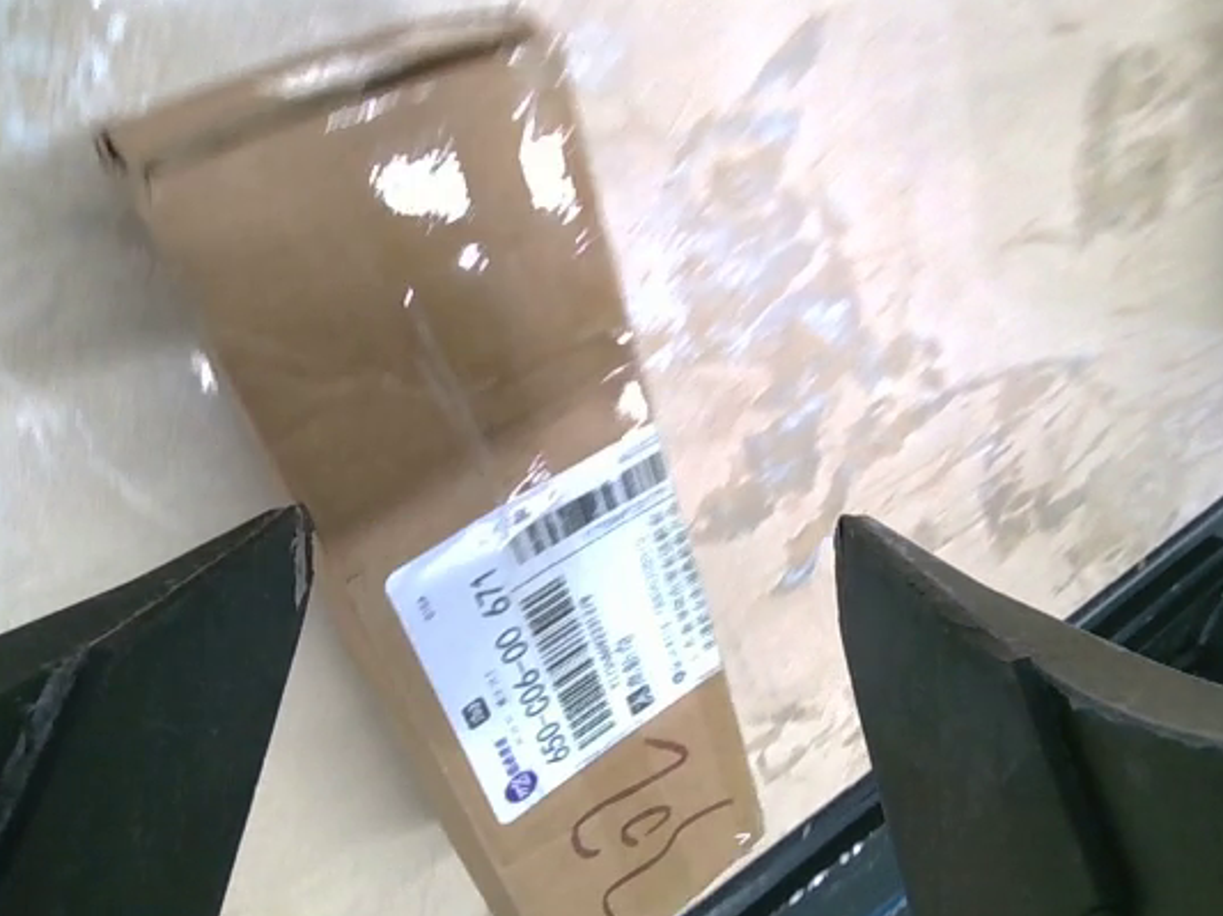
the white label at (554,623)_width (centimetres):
6
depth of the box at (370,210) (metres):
0.14
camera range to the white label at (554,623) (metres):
0.19
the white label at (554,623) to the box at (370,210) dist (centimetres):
10
